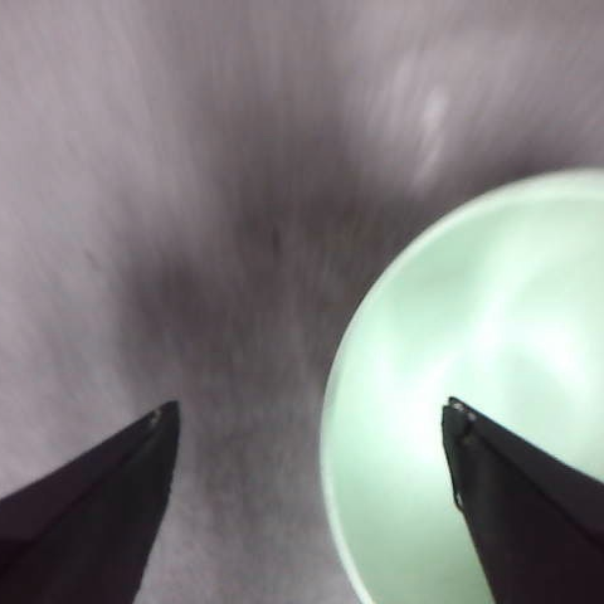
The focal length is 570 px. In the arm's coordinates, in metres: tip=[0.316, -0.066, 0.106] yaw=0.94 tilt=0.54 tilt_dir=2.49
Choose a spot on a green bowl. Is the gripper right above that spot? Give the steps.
Green bowl: pixel (548, 307)
Where the gripper would land: (311, 414)
Offset right in the image: about 0.089 m
Offset up in the image: about 0.039 m
Image right, in the arm's axes = (cos(yaw), sin(yaw)) = (cos(0.94), sin(0.94)) = (0.590, 0.808)
Image up, in the arm's axes = (-sin(yaw), cos(yaw)) = (-0.808, 0.590)
Move = offset right * image right + offset up * image up = 0.089 * (0.590, 0.808) + 0.039 * (-0.808, 0.590) = (0.021, 0.095) m
Goal = tip + move = (0.316, -0.066) + (0.021, 0.095) = (0.337, 0.029) m
Distance to move = sqrt(0.021^2 + 0.095^2) = 0.097 m
Lined up (within 0.02 m)? 0.097 >= 0.02, so no
